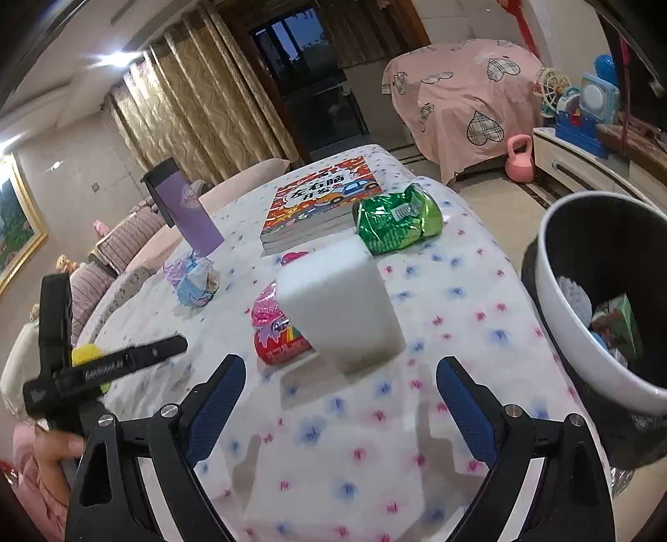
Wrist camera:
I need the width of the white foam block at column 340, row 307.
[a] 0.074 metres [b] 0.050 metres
b
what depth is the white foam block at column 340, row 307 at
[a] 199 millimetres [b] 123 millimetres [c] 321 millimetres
b
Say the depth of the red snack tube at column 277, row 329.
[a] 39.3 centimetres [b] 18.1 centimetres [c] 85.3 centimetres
b
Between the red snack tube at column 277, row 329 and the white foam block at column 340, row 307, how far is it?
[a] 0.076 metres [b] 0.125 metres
a
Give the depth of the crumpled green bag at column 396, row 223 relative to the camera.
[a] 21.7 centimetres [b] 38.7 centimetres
a
